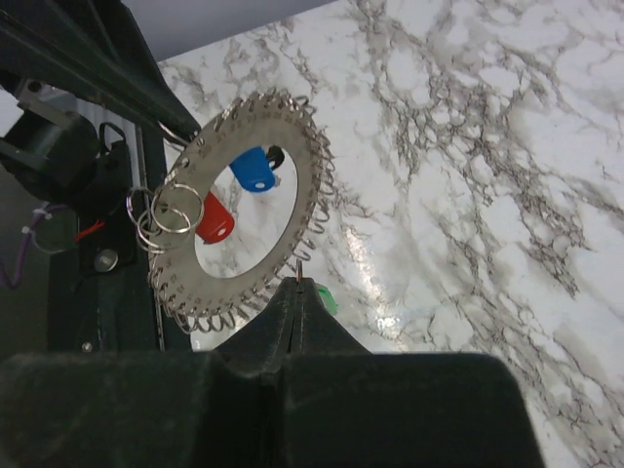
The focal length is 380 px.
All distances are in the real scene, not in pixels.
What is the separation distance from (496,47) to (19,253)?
2.258ft

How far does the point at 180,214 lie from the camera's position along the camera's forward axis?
182 millimetres

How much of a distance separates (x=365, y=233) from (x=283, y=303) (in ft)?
1.053

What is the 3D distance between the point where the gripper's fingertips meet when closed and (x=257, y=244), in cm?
29.8

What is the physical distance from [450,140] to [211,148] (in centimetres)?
36.4

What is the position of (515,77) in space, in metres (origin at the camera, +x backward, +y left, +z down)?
(-0.491, -0.260, -0.205)

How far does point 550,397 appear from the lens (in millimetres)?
330

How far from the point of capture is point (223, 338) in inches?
15.73

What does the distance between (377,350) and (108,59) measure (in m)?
0.319

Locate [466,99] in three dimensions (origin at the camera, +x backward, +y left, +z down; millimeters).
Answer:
(-487, -194, -174)

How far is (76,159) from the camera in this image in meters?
0.396

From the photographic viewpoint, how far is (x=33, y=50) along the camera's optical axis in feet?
0.450

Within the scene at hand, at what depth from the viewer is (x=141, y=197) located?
49.4cm

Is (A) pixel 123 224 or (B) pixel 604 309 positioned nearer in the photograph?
(B) pixel 604 309

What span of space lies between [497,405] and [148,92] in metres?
0.163

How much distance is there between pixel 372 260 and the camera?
411 millimetres

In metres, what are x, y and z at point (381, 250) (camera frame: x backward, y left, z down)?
(-0.414, -0.072, 0.015)

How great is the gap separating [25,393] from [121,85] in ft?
0.481

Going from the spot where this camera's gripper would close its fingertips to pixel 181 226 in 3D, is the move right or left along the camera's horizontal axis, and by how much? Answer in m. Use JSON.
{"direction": "left", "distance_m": 0.058}

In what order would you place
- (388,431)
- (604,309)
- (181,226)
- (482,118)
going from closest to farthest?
(388,431), (181,226), (604,309), (482,118)

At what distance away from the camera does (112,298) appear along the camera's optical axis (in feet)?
1.434

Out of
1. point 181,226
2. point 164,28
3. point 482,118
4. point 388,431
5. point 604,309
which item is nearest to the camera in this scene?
point 388,431

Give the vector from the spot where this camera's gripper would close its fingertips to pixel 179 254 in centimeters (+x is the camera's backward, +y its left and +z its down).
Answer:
(-4.1, 6.1, -1.0)

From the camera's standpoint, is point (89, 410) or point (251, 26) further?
point (251, 26)

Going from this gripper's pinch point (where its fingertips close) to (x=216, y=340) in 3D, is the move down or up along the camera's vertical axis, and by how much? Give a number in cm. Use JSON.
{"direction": "down", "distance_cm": 9.0}

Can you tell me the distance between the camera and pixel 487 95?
486mm

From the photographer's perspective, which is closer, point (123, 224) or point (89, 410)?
point (89, 410)
